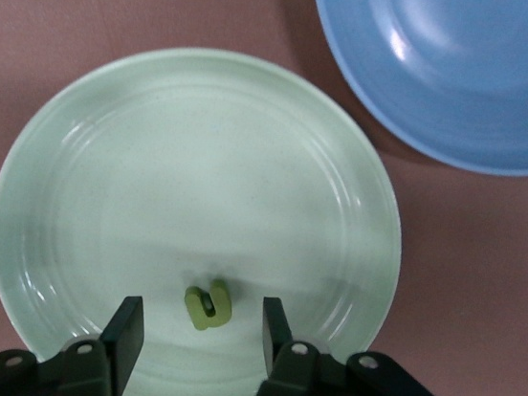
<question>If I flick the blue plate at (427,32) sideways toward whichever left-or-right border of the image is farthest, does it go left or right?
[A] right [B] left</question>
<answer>B</answer>
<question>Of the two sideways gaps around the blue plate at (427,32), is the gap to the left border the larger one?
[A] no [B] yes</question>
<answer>B</answer>
